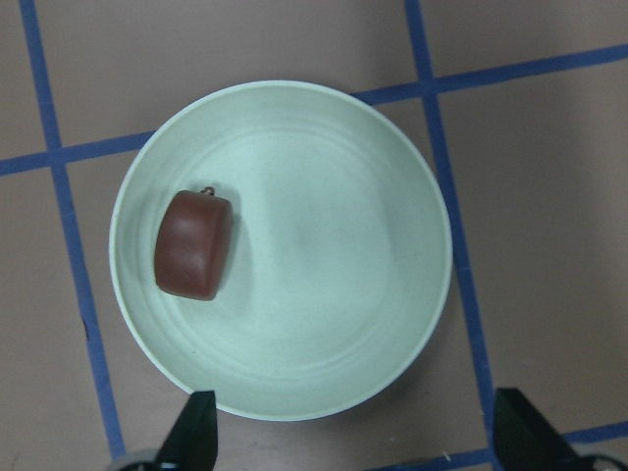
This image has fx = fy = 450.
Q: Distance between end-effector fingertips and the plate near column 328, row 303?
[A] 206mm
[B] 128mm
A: B
